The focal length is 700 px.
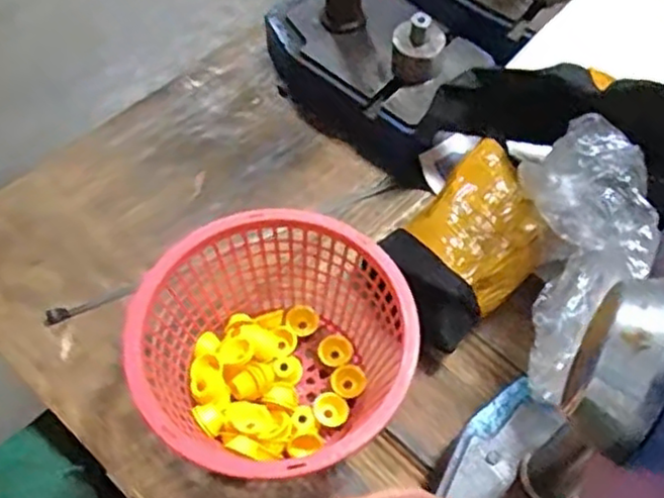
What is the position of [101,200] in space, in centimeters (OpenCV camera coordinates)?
(-18.7, -3.9, 59.1)

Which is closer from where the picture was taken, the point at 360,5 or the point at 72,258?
the point at 72,258

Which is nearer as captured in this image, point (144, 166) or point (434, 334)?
point (434, 334)

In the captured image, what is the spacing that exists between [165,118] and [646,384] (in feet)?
1.787

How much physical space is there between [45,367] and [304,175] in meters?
0.257

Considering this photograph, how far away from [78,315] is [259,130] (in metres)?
0.224

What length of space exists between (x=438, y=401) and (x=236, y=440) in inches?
5.86

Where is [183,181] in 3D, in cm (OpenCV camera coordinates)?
(-12.4, -5.6, 60.1)

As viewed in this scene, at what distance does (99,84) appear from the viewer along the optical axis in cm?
144.2

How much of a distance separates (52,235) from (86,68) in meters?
0.960

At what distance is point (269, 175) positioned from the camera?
2.029 feet

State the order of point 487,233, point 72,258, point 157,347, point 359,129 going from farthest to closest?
point 359,129 > point 72,258 > point 487,233 > point 157,347

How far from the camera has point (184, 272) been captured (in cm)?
47.4

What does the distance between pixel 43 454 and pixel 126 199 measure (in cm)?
21.0

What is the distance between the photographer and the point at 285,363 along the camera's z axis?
51.3 cm

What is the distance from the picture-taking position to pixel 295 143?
0.639 m

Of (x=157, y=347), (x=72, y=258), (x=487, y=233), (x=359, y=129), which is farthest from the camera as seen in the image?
(x=359, y=129)

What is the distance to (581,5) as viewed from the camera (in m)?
0.657

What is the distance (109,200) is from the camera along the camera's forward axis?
59.3cm

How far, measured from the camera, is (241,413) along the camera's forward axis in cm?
48.3

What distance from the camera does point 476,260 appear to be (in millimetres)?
492

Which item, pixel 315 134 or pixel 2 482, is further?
pixel 315 134

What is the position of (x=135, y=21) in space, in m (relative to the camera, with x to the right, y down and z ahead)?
(-0.394, -0.460, 1.470)
